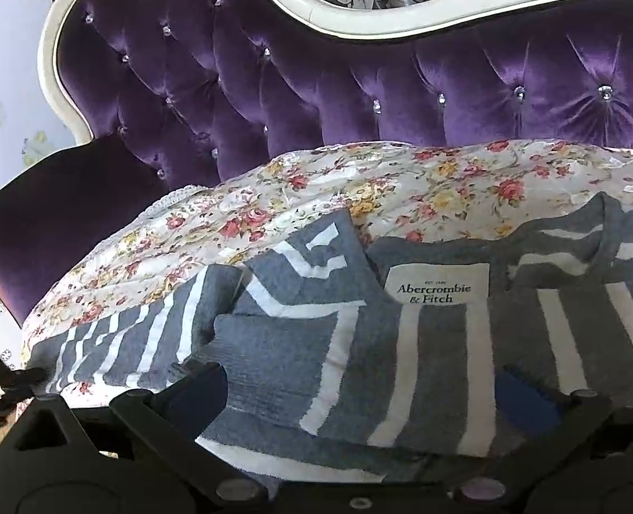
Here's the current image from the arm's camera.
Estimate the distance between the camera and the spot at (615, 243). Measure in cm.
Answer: 21.1
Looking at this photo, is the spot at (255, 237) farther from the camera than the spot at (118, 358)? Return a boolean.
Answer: True
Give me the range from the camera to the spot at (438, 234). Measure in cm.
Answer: 30.4
